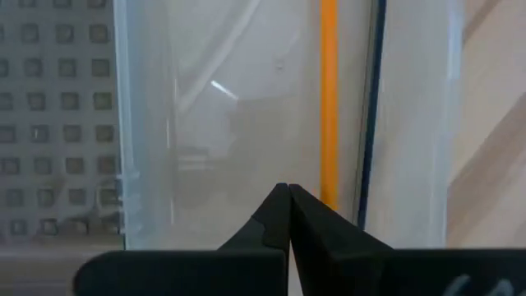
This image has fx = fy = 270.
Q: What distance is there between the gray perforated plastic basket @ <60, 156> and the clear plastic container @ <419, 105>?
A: 19.2 centimeters
